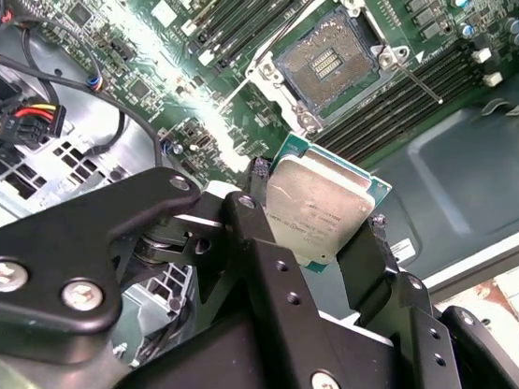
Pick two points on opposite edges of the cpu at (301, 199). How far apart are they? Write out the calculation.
Actual size ≈ 4.2 cm
Edge pixels: (267, 181), (357, 230)
Apparent size = √((357 - 267)² + (230 - 181)²) = 102 px
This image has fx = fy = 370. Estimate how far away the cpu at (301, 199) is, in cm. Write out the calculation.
Depth = focal length · actual size / apparent size = 370 · 4.2 / 102 = 15.2 cm
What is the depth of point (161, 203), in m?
0.095
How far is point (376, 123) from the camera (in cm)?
29.0
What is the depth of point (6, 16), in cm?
24.6
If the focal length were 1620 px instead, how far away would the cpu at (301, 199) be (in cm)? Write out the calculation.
Depth = focal length · actual size / apparent size = 1620 · 4.2 / 102 = 66.7 cm
